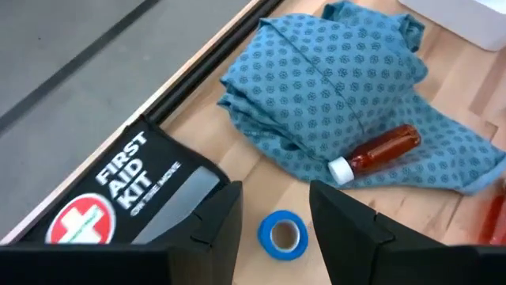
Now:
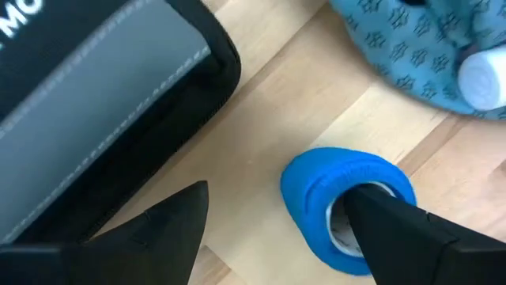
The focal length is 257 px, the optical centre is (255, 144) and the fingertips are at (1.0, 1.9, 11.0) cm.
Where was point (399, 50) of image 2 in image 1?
[296, 166]
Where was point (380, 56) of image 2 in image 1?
[290, 169]
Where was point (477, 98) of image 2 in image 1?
[337, 180]
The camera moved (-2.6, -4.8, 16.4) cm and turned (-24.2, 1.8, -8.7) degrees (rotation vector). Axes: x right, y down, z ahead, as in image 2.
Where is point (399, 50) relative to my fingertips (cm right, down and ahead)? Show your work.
Same point in image 1: (296, 166)
Lens distortion: small
With the camera's turn undone = (296, 166) rotated by (24.2, -1.8, 8.7) degrees = (294, 60)
Parallax in x = 294 − 399 = -105 px
Pixels from centre = 294 − 255 = 39 px
Depth = (focal length × move right − pixels from centre × move ahead) ÷ parallax = (257 × (-2.6) − 39 × 16.4) ÷ (-105) = (-668.2 − 639.6) ÷ (-105) = -1307.8 ÷ (-105) = 12.5 cm
Right of the camera ≈ 7.1 cm
Down from the camera ≈ -4.7 cm
From the fingertips = (right, down, depth) − fingertips = (7.1, -4.7, 12.5) − (1.0, 1.9, 11.0) = (6.1, -6.6, 1.5) cm
Between the fingers? no
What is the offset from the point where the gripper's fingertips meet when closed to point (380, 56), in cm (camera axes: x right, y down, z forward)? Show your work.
Same point in image 1: (290, 169)
Lens distortion: small
With the camera's turn undone = (290, 169) rotated by (24.2, -1.8, 8.7) degrees = (287, 63)
Parallax in x = 287 − 380 = -93 px
Pixels from centre = 287 − 255 = 32 px
Depth = (focal length × move right − pixels from centre × move ahead) ÷ parallax = (257 × (-2.6) − 32 × 16.4) ÷ (-93) = (-668.2 − 524.8) ÷ (-93) = -1193 ÷ (-93) = 12.8 cm
Right of the camera = (x − centre x) × depth ÷ focal length = (380 − 255) × 12.8 ÷ 257 = 6.2 cm
Down from the camera = (y − centre y) × depth ÷ focal length = (56 − 144) × 12.8 ÷ 257 = -4.4 cm
From the fingertips = (right, down, depth) − fingertips = (6.2, -4.4, 12.8) − (1.0, 1.9, 11.0) = (5.2, -6.3, 1.8) cm
Between the fingers? no
